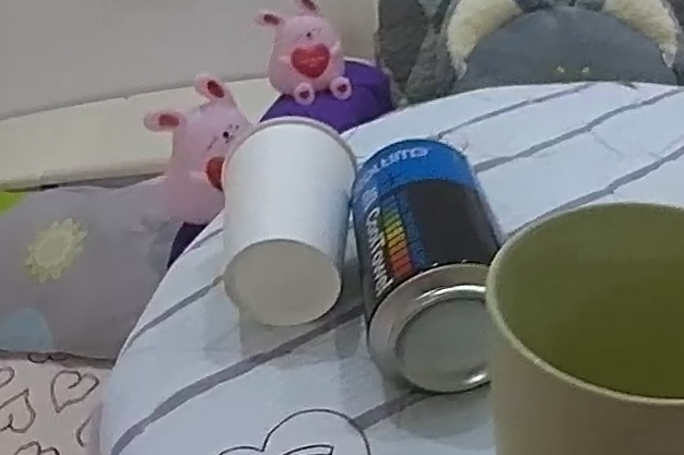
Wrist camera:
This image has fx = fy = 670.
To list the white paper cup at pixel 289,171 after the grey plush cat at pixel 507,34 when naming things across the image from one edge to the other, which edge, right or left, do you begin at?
Right.
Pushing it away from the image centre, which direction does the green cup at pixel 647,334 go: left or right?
Right.
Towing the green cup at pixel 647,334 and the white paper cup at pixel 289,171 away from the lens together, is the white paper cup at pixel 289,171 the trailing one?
No.
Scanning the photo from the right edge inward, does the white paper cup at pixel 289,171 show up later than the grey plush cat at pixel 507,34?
Yes.
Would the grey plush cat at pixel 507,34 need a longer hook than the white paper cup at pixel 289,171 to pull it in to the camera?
Yes.
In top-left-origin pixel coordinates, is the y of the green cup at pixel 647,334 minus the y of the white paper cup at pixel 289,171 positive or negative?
Positive.
